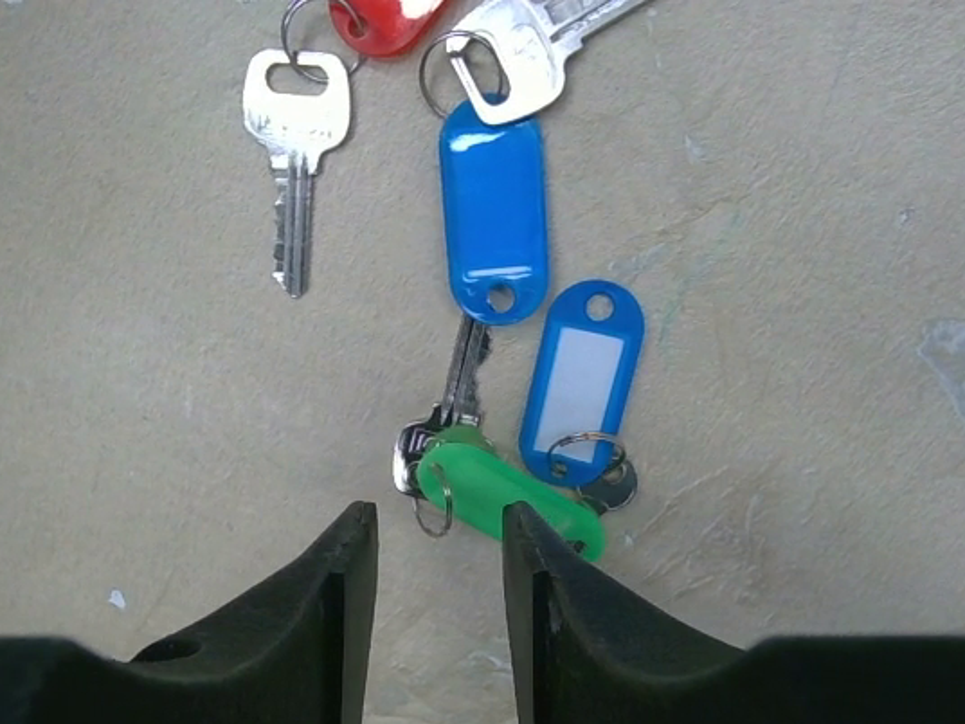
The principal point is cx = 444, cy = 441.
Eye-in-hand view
Operator: Provide the 3D position vector of the blue tag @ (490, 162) in the camera's frame, axes x right, y down, z forward, in inches.
Robot: (0.4, -2.3, 5.9)
Operator: Where is the silver key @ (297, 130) located with respect to the camera? Answer as x, y, z in inches, with axes x right, y down, z forward.
Robot: (-1.3, -2.7, 6.2)
